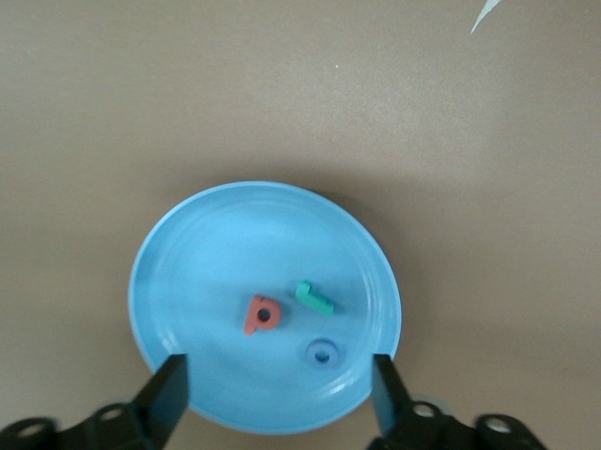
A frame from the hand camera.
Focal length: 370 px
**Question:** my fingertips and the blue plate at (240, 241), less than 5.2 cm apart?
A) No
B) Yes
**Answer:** A

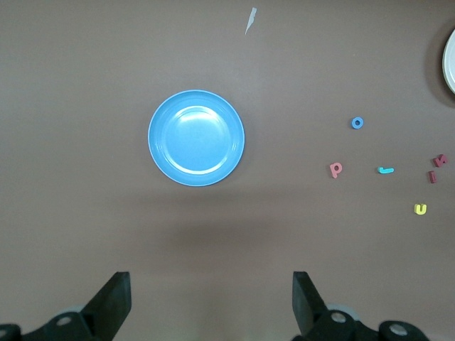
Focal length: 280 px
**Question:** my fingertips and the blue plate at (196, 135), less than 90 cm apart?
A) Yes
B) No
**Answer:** A

